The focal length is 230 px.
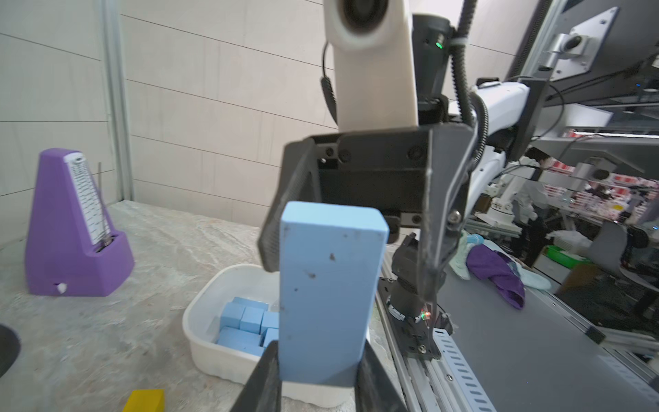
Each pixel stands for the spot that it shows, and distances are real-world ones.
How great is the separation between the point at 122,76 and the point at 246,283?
0.595 metres

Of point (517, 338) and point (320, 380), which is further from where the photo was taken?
point (517, 338)

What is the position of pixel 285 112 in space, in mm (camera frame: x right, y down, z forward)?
(-92, -251, 602)

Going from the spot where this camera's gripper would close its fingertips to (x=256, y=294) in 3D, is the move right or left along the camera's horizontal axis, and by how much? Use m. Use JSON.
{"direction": "left", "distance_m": 0.110}

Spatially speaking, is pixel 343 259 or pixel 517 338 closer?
pixel 343 259

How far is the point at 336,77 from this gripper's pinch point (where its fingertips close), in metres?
0.139

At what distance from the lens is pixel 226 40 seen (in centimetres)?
55.2

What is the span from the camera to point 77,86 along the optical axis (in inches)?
19.63

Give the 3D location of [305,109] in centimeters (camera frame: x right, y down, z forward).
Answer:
(-3.8, -25.9, 59.9)

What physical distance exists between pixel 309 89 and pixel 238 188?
1.054 feet

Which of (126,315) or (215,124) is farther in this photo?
(215,124)

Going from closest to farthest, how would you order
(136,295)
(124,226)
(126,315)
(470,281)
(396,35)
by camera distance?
(396,35)
(126,315)
(136,295)
(124,226)
(470,281)

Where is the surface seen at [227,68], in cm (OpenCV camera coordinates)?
(-22.9, -34.1, 57.1)

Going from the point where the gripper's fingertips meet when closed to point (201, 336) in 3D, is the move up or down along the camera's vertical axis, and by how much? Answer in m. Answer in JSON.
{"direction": "down", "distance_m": 0.101}

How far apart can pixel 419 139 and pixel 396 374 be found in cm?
34.8

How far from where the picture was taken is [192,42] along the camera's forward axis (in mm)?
554

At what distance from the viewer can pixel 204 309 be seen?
1.060ft

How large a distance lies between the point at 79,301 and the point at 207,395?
0.248 meters

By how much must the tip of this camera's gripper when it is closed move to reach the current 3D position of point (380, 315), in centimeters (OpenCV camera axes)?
(11.5, 12.9, 34.9)

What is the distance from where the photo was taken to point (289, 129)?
2.019 ft

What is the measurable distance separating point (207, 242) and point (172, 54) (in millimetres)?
440

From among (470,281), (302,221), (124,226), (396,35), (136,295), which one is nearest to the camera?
(302,221)

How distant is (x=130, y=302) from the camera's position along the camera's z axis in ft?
1.165

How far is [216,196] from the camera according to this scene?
677 mm

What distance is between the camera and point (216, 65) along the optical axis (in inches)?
22.42

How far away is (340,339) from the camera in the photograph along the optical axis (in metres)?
0.079

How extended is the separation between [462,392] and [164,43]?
0.882m
